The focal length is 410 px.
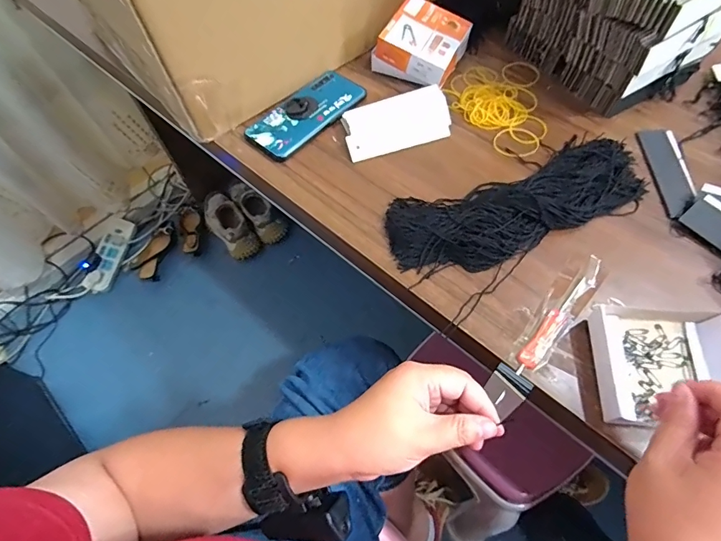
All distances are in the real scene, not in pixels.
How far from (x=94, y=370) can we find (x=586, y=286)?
128.2cm

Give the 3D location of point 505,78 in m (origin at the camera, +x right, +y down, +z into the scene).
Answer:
(0.196, -0.259, 0.557)

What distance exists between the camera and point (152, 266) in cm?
126.9

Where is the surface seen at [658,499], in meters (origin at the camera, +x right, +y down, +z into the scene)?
(0.181, 0.139, 0.250)

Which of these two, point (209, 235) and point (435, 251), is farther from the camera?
point (209, 235)

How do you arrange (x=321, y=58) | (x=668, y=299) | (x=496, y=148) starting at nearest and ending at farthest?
(x=668, y=299)
(x=496, y=148)
(x=321, y=58)

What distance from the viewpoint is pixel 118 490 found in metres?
0.307

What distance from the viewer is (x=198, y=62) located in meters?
0.448

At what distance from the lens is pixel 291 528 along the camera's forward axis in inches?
12.67

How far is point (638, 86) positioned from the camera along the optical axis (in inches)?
18.65

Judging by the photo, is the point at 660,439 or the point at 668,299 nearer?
the point at 660,439

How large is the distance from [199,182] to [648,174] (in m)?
1.323

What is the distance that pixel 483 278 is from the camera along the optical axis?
0.413 meters

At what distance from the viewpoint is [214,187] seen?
4.777ft

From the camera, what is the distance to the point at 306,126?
51.8 cm

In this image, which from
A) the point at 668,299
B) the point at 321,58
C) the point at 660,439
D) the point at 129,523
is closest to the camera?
the point at 660,439

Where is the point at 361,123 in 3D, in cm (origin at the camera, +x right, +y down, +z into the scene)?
(0.1, -17.9, 50.2)

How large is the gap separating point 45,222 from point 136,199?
0.872ft

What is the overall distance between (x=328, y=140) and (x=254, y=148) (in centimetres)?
9.3

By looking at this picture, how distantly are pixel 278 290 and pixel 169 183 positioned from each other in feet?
1.930

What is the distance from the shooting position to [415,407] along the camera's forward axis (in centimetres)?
27.7

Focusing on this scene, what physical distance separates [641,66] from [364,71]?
0.330 m

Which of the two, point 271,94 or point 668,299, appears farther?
point 271,94
